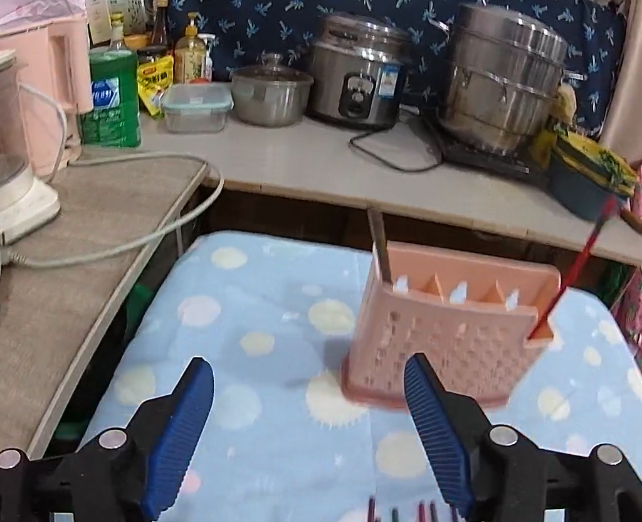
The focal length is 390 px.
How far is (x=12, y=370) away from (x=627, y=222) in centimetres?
123.8

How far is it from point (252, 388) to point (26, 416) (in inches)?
8.35

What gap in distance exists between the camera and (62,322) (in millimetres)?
294

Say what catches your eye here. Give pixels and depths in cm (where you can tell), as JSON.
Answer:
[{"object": "counter", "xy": [306, 154], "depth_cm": 71.7}, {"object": "red chopstick", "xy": [585, 251], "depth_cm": 30.3}, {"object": "cable", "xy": [157, 235]}, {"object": "green detergent jug", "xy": [115, 98], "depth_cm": 54.8}, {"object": "steel steamer pot", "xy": [506, 79], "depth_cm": 66.0}, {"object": "pink perforated utensil holder", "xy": [450, 330], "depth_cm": 28.7}]

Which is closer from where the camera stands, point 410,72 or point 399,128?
point 399,128

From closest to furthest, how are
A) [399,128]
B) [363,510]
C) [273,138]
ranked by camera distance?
[363,510], [273,138], [399,128]

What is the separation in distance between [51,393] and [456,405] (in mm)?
296

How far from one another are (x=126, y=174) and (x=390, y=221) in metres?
0.45

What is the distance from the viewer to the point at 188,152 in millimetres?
663

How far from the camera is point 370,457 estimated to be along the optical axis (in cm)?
31.0

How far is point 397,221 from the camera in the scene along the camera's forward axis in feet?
2.24

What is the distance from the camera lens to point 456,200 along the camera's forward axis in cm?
66.7

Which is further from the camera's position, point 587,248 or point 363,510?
point 587,248

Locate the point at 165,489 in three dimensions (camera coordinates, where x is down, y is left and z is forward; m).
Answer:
(0.051, 0.034, 0.069)

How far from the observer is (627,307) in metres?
0.79

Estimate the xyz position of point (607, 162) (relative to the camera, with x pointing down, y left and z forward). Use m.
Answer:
(-0.207, -0.614, 0.636)

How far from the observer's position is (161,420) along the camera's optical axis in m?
0.08

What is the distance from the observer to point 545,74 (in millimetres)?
646
